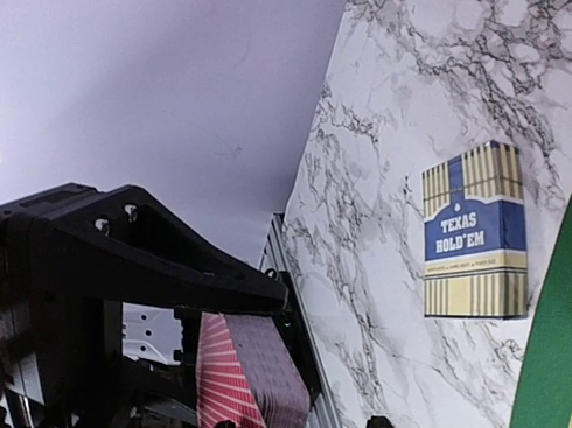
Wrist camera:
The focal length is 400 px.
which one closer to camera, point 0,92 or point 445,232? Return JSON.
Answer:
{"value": "point 445,232"}
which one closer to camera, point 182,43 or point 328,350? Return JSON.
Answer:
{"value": "point 328,350"}
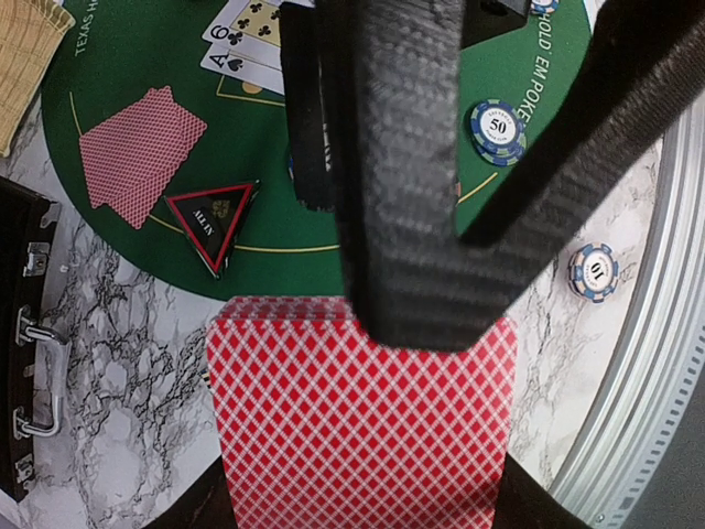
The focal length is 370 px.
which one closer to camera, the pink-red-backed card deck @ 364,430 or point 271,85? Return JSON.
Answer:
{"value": "pink-red-backed card deck @ 364,430"}
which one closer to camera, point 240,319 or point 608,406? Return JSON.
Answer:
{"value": "point 240,319"}
